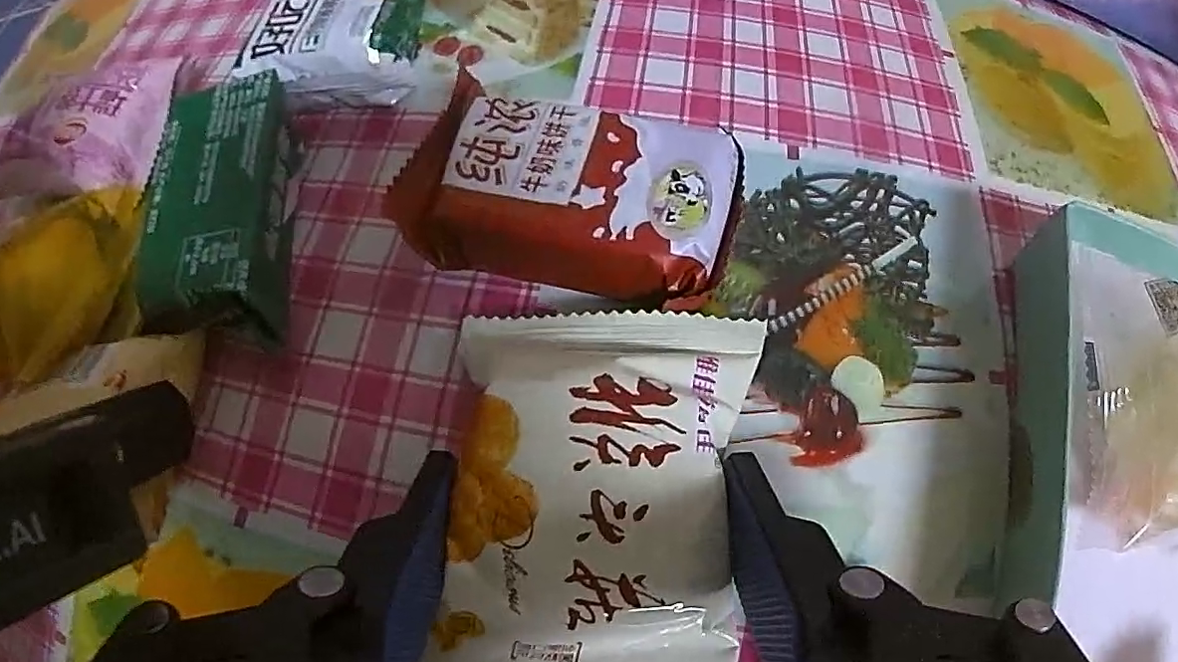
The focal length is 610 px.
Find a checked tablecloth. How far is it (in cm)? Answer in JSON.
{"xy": [783, 21], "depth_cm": 19.3}
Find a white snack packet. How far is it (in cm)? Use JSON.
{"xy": [608, 539], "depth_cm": 10.5}
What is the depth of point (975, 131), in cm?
17.0
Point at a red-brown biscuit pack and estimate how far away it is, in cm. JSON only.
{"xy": [584, 200], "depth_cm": 13.3}
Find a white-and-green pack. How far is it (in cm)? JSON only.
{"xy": [340, 21], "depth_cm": 16.6}
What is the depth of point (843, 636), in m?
0.068
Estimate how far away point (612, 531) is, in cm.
10.5
